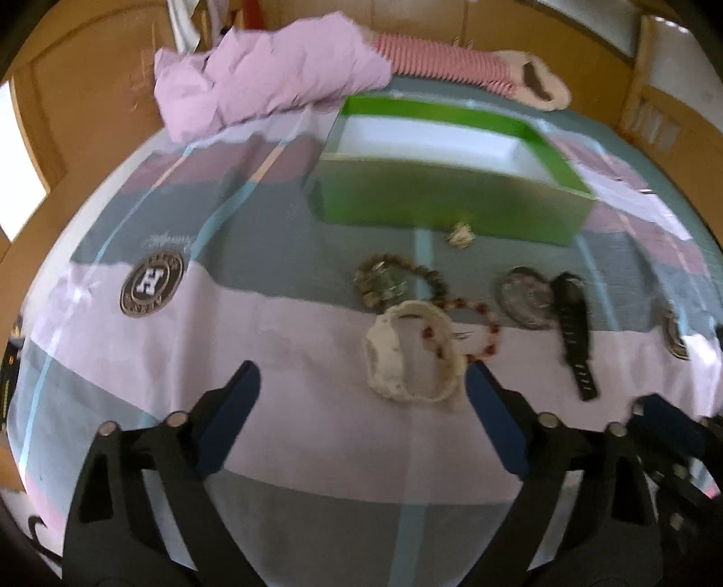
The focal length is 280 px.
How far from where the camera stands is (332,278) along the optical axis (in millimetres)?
217

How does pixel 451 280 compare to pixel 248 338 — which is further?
pixel 451 280

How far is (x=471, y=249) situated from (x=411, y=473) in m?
0.19

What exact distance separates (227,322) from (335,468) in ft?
0.42

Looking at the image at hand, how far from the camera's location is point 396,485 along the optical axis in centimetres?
12.9

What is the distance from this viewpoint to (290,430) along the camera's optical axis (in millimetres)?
148

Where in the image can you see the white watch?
(409, 357)

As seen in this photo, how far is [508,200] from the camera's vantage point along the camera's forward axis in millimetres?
215

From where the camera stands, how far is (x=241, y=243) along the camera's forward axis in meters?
0.24

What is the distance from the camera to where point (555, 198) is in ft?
0.67

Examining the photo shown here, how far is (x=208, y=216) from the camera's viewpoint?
0.23 m

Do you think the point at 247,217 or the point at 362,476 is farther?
the point at 247,217

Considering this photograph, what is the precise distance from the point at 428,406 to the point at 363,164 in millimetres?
180

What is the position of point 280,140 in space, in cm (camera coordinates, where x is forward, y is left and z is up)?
(37.7, 12.6, 22.8)

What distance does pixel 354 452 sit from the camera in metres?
0.14

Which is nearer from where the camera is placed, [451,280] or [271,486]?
[271,486]

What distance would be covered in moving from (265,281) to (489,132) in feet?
1.22

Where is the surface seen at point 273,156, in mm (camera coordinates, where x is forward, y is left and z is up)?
(342, 122, 182)
